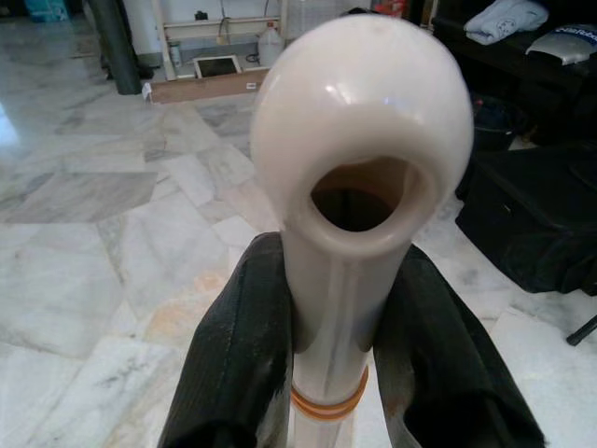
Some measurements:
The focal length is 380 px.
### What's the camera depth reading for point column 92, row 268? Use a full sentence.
From the lens, point column 92, row 268 is about 1052 millimeters away.

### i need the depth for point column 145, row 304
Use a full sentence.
Along the camera's viewing axis, point column 145, row 304 is 964 millimeters out.

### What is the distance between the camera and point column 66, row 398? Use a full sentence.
Point column 66, row 398 has a depth from the camera of 798 millimeters.

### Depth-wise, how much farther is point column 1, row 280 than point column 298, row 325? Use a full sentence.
Subtracting the depth of point column 298, row 325 from that of point column 1, row 280 gives 938 millimeters.

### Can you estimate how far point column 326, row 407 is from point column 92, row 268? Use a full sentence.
Between point column 92, row 268 and point column 326, row 407, the distance is 1114 millimeters.

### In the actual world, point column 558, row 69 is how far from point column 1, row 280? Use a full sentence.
Taking depth into account, point column 558, row 69 and point column 1, row 280 are 1665 millimeters apart.

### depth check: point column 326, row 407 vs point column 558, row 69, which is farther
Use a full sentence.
Of point column 326, row 407 and point column 558, row 69, the more remote from the camera is point column 558, row 69.

